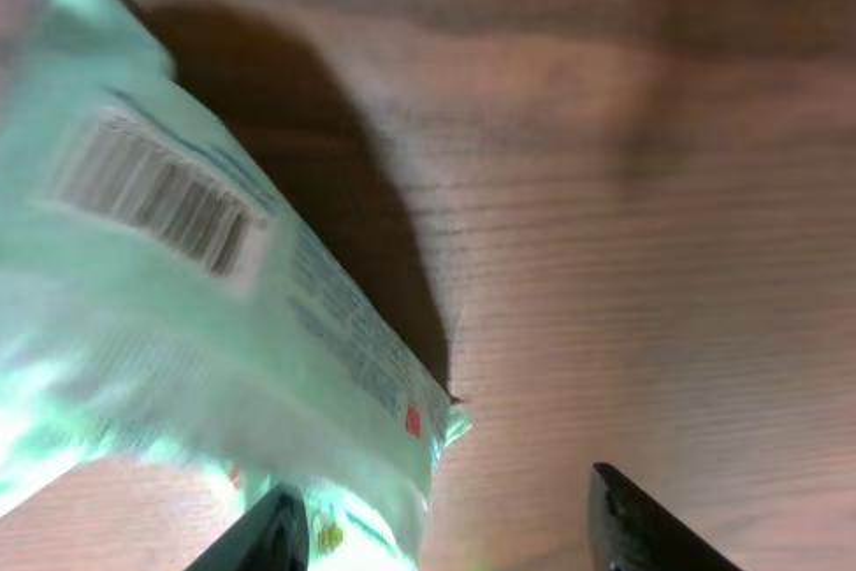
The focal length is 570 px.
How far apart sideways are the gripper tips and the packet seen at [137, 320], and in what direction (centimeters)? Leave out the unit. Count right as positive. -4.1
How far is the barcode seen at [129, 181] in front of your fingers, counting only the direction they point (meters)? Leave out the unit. 0.010
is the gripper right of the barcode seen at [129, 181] yes
